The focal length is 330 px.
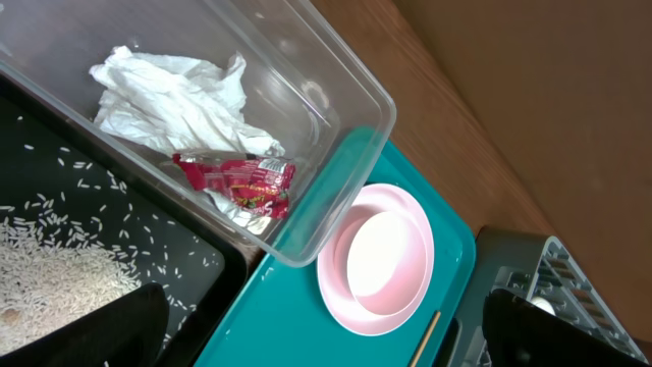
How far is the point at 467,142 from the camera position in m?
0.546

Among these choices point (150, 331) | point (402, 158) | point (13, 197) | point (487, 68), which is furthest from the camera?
point (487, 68)

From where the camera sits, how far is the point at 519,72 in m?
0.454

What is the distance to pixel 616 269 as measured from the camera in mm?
670

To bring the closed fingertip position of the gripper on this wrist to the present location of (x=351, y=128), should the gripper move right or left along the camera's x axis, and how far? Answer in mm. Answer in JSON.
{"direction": "right", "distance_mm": 29}

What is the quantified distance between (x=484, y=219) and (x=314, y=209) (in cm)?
35.4

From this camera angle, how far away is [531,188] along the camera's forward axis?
62.4 cm

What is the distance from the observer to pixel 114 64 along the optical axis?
258 mm

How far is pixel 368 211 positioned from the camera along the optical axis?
1.363 ft

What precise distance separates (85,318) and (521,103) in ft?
1.844

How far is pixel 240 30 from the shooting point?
13.51 inches

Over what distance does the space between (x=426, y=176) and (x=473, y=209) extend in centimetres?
12.3

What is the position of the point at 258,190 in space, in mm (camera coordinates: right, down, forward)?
(-66, 5, 312)

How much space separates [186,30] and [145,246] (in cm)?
20.8

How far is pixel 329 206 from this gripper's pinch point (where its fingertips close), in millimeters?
209

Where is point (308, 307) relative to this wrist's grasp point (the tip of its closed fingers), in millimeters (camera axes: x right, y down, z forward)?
(-22, 107, 284)

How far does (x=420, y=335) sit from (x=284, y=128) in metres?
0.346

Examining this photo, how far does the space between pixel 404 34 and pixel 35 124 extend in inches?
17.39

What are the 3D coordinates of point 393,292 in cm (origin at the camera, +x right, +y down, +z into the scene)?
(8.6, 14.0, 43.2)

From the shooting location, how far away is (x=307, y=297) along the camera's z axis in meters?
0.379

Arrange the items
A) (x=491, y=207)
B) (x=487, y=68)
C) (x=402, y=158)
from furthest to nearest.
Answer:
1. (x=491, y=207)
2. (x=487, y=68)
3. (x=402, y=158)

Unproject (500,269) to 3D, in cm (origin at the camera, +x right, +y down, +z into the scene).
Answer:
(25.3, 12.4, 48.1)

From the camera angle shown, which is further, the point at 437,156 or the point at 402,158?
the point at 437,156

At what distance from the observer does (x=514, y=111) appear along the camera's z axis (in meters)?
0.509

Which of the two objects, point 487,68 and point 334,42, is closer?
point 334,42

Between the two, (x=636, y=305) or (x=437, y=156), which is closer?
(x=437, y=156)

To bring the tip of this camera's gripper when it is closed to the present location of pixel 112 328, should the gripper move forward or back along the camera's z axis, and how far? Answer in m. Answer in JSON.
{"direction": "back", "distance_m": 0.024}
